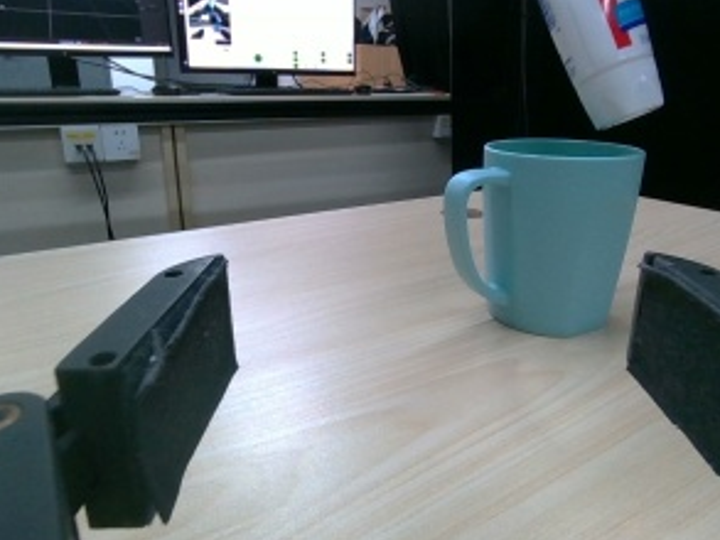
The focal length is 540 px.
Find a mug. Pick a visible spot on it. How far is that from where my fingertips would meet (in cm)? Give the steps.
Where the fingertips would meet: pixel (426, 286), depth ≈ 11.4 cm
Mug: pixel (556, 234), depth ≈ 27.4 cm
Ahead = object depth − fingertip depth = 27.4 − 11.4 = 16.0 cm
Right of the fingertips ≈ 8.0 cm
Down from the fingertips ≈ -1.6 cm
Total distance = √(ahead² + right² + down²) = √(16.0² + 8.0² + (-1.6)²) = 18.0 cm
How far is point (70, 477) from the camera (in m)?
0.062
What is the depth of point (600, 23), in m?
0.261
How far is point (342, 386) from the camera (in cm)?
24.9
